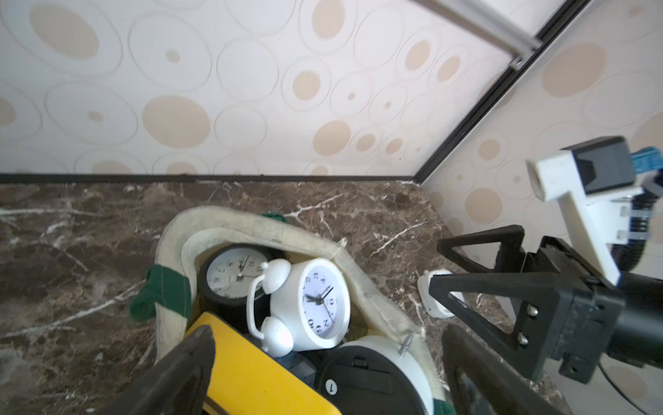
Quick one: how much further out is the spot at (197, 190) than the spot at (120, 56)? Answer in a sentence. Measured from the camera, the spot at (197, 190) sits behind the spot at (120, 56) by 14.2 centimetres.
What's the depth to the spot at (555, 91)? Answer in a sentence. From where the picture was taken, the spot at (555, 91) is about 56.3 centimetres away.
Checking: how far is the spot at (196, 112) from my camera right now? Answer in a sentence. The range from the camera to the spot at (196, 112) is 42.4 centimetres.
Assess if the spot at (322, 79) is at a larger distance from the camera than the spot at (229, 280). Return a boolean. true
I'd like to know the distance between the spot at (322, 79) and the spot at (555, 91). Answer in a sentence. The actual distance between the spot at (322, 79) and the spot at (555, 91) is close to 57.3 centimetres.
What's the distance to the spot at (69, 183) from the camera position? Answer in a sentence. The depth of the spot at (69, 183) is 38.7 centimetres.
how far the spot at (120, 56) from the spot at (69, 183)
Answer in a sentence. A string stretched from the spot at (120, 56) to the spot at (69, 183) would measure 22.2 centimetres.
